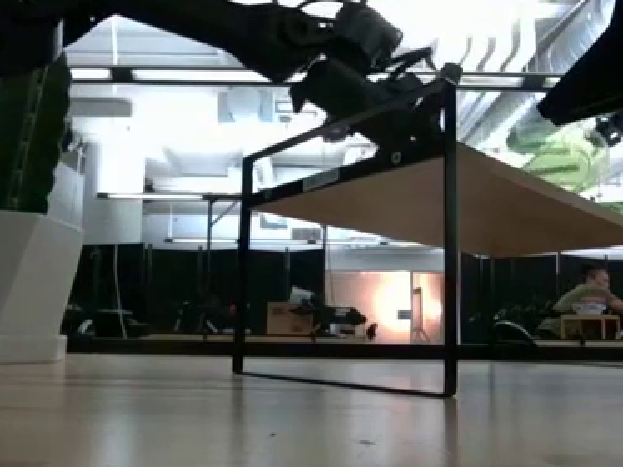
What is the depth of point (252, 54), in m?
0.57
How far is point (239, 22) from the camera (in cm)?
55.3
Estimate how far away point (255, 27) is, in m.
0.55
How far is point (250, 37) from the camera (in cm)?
55.1
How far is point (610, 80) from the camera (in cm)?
31.4
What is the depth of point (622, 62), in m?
0.31
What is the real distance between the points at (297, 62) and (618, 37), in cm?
33.9
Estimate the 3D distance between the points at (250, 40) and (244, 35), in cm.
0.8
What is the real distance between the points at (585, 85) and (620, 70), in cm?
1.9
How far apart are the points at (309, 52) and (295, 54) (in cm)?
2.0
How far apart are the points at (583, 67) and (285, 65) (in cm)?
33.6
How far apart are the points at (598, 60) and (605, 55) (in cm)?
0.4
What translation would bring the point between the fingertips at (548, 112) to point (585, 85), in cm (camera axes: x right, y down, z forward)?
0.1, -0.2, -4.6
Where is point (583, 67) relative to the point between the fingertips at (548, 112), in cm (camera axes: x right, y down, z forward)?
-0.1, -1.2, -4.8
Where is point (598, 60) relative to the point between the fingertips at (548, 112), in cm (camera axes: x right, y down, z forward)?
0.5, -1.4, -5.3
